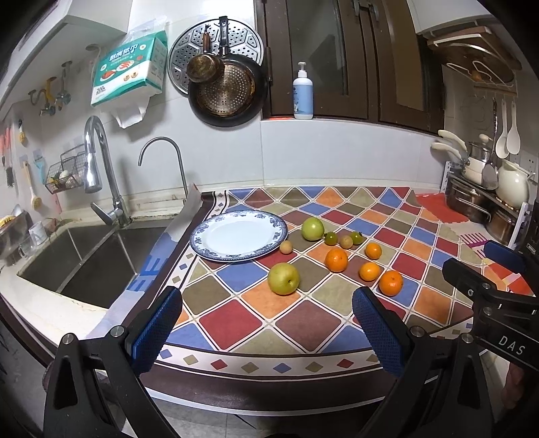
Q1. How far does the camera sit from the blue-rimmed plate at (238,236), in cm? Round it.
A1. 46 centimetres

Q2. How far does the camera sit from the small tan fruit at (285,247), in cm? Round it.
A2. 39 centimetres

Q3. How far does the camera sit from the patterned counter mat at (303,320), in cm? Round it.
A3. 26 centimetres

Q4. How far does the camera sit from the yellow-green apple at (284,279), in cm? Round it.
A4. 29 centimetres

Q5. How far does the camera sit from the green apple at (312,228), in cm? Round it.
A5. 41 centimetres

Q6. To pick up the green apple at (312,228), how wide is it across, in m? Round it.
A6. 0.05 metres

